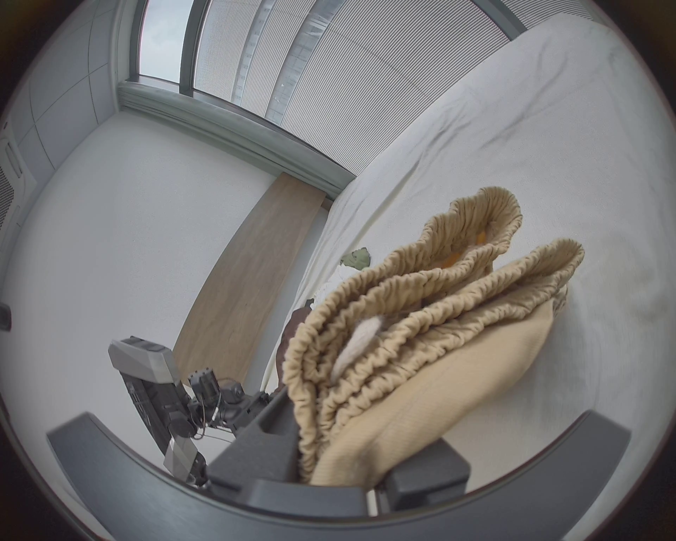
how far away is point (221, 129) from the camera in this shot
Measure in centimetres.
Its depth is about 95.8 cm.
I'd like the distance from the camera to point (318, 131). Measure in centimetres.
About 104.6 cm from the camera.
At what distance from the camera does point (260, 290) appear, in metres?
About 0.957 m from the camera.
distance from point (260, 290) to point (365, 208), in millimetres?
About 693 mm.
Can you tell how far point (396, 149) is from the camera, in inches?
Its depth is about 29.0 in.
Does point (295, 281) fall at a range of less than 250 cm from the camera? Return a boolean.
True
